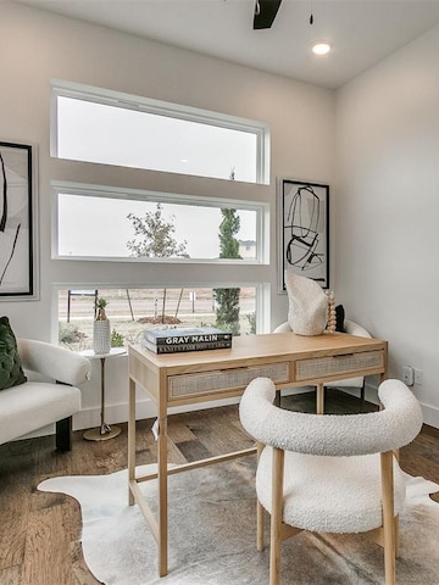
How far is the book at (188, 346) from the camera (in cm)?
174.0
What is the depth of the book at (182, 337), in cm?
175.0
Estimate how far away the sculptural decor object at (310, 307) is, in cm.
217.0
